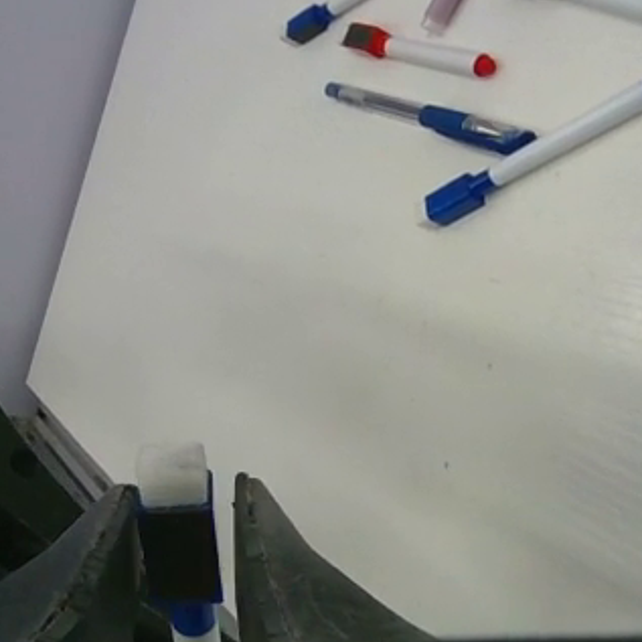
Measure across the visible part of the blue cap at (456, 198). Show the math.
Actual size ~ 2.9 cm
Endpoints: (428, 214), (491, 180)
Size in pixels = sqrt((491 - 428)**2 + (214 - 180)**2) = 72 px
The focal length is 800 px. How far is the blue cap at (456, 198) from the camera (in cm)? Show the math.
Distance from the camera = focal length * actual size / size in pixels = 800 * 2.9 / 72 = 32.2 cm
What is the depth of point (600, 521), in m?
0.270
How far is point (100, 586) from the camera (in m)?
0.095
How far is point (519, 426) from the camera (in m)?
0.304
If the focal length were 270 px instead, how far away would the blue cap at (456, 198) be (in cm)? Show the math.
Distance from the camera = focal length * actual size / size in pixels = 270 * 2.9 / 72 = 10.9 cm
